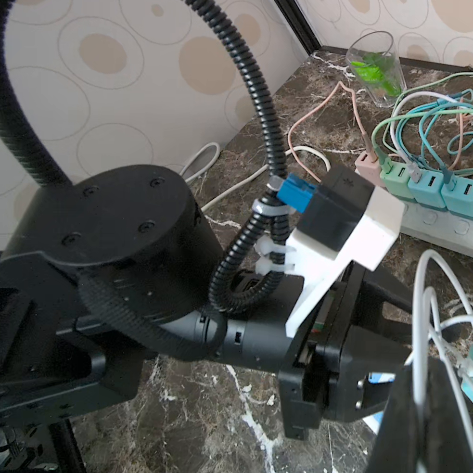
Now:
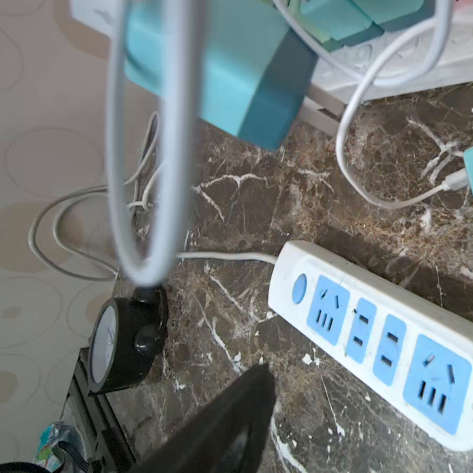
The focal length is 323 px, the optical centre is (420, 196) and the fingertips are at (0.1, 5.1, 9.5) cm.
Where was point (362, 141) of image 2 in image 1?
[406, 263]
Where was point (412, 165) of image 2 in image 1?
[439, 297]
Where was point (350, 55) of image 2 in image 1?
[420, 210]
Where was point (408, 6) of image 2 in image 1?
[472, 213]
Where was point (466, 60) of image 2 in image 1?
out of view
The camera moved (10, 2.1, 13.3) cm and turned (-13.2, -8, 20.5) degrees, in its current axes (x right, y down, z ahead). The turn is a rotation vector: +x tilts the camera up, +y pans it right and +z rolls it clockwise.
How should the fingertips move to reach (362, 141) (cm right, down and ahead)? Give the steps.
Same point in image 1: (406, 263)
Lens distortion: small
Without the rotation = (406, 263) rotated by (13.2, 8, -20.5) degrees = (461, 182)
Disparity in x = 461 - 362 = 99 px
Pixels from centre = 461 - 420 = 41 px
Depth = (focal length * move right - pixels from centre * move ahead) / disparity = (323 * 10 - 41 * 13.3) / 99 = (3230 - 545.3) / 99 = 2684.7 / 99 = 27.1 cm
Right of the camera ≈ -4.9 cm
Down from the camera ≈ -4.3 cm
Offset = (right, down, depth) - fingertips = (-4.9, -4.3, 27.1) - (0.1, 5.1, 9.5) = (-5.0, -9.4, 17.6) cm
Between the fingers? no
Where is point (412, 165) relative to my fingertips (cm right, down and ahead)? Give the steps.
Same point in image 1: (439, 297)
Lens distortion: small
Without the rotation = (439, 297) rotated by (13.2, 8, -20.5) degrees = (503, 202)
Disparity in x = 503 - 412 = 91 px
Pixels from centre = 503 - 420 = 83 px
Depth = (focal length * move right - pixels from centre * move ahead) / disparity = (323 * 10 - 83 * 13.3) / 91 = (3230 - 1103.9) / 91 = 2126.1 / 91 = 23.4 cm
Right of the camera = (x - centre x) * depth / focal length = (412 - 420) * 23.4 / 323 = -0.6 cm
Down from the camera = (y - centre y) * depth / focal length = (165 - 196) * 23.4 / 323 = -2.2 cm
Offset = (right, down, depth) - fingertips = (-0.6, -2.2, 23.4) - (0.1, 5.1, 9.5) = (-0.7, -7.3, 13.9) cm
Between the fingers? no
